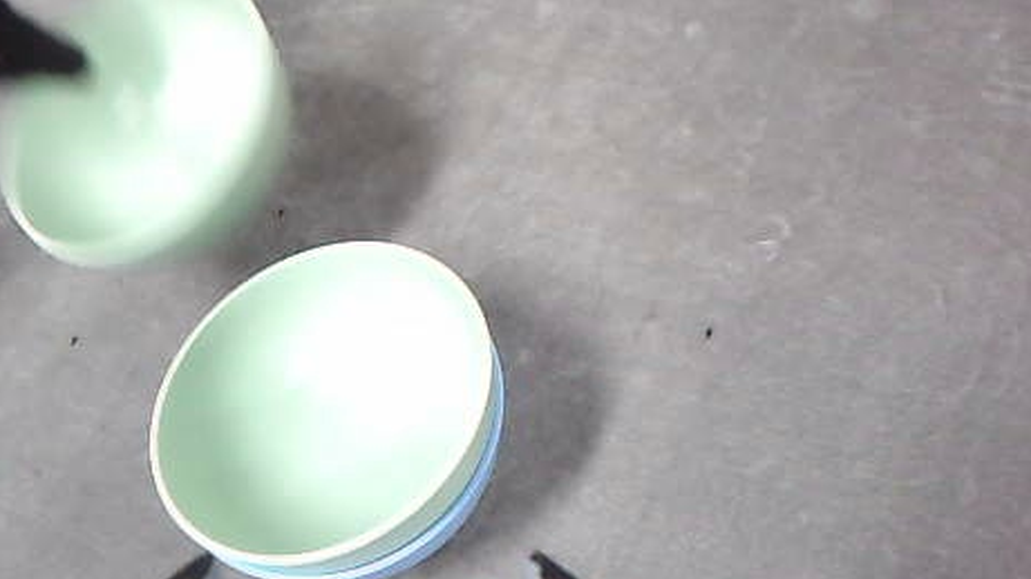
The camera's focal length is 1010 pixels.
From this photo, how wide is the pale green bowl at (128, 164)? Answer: 5.5 inches
